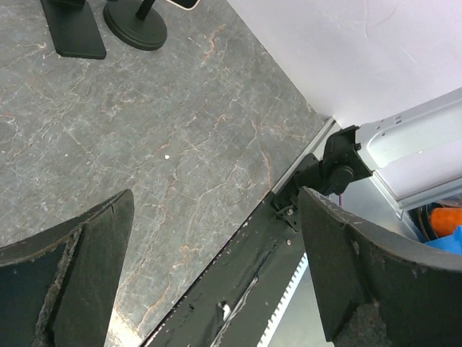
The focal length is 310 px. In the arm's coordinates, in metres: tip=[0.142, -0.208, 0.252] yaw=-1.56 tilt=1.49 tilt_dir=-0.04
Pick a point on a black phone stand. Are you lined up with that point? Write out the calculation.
Black phone stand: at (68, 13)
Where the gripper would land, going straight down: (85, 286)
Error right in the picture ≈ -0.115 m
Error up in the picture ≈ 0.369 m
Picture right, in the arm's axes = (cos(yaw), sin(yaw)) = (cos(-1.56), sin(-1.56)) = (0.011, -1.000)
Picture up, in the arm's axes = (-sin(yaw), cos(yaw)) = (1.000, 0.011)
Move = error right * picture right + error up * picture up = -0.115 * (0.011, -1.000) + 0.369 * (1.000, 0.011) = (0.368, 0.119) m
Goal = tip + move = (0.142, -0.208) + (0.368, 0.119) = (0.510, -0.089) m
Distance to move = sqrt(0.368^2 + 0.119^2) = 0.387 m
Lined up (within 0.02 m)? 0.387 >= 0.02, so no
